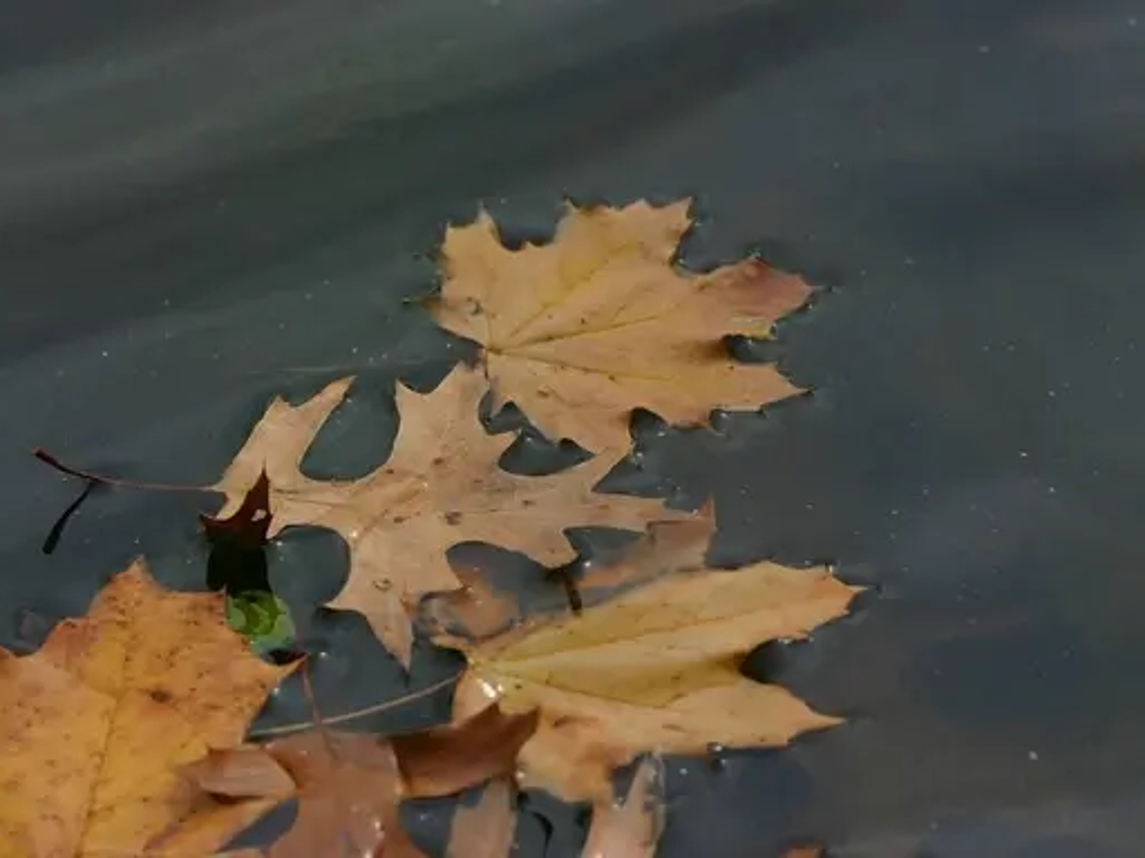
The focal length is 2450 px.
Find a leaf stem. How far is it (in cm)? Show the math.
Position in the image: (356, 711)
Opposite edges: (251, 738), (461, 675)
Apparent size = √((461 − 251)² + (738 − 675)²) = 219 px
Actual size ≈ 5.3 cm
Distance = focal length × actual size ÷ apparent size = 2450 × 5.3 ÷ 219 = 59.3 cm
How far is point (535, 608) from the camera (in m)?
0.606
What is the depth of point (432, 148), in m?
0.702
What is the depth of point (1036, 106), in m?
0.702
